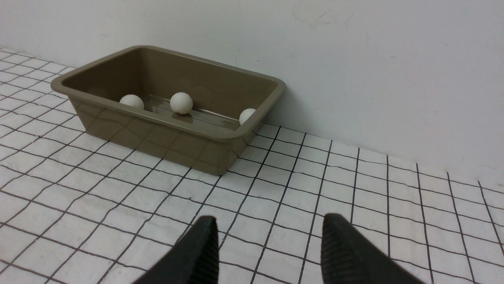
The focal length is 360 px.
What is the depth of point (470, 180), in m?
0.589
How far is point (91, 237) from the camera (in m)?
0.409
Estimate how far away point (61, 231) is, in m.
0.411
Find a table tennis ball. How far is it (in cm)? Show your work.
Location: (181, 101)
Endpoints: (173, 95), (189, 111)
Apparent size = √((189 - 173)² + (111 - 95)²) = 23 px
Real size ≈ 4.0 cm
Distance from the camera = focal length · real size / apparent size = 360 · 4.0 / 23 = 62.6 cm
